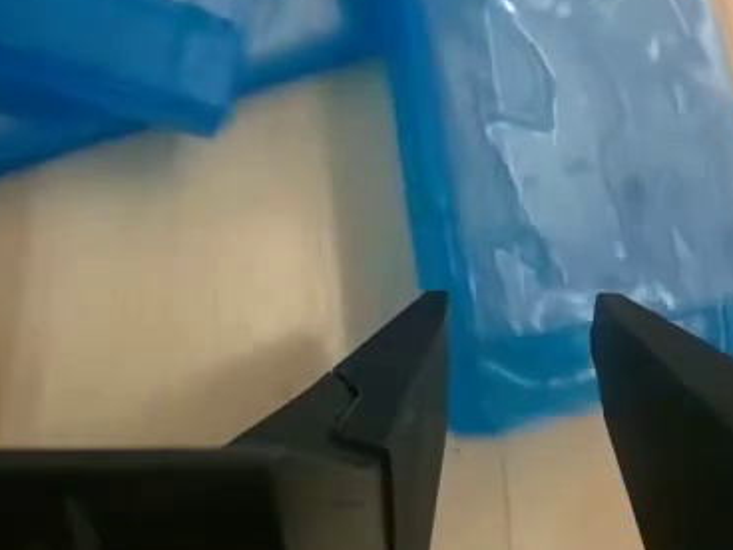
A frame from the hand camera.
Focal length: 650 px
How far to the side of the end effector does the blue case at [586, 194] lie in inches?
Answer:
right: 0.7 inches
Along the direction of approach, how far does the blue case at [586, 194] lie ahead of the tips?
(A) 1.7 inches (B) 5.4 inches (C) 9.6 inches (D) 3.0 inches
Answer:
A
